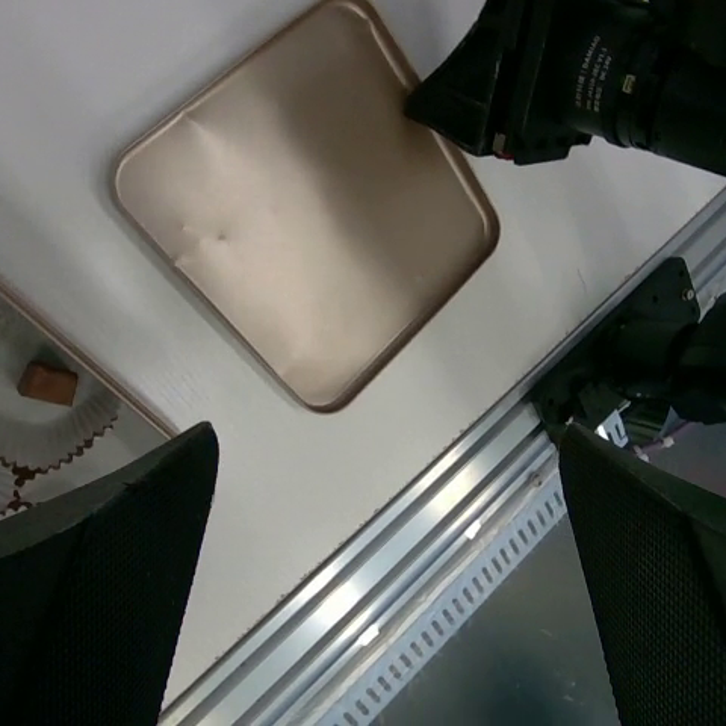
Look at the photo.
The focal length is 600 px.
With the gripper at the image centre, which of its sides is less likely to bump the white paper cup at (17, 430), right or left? Right
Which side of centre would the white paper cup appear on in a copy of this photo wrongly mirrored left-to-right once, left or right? Right
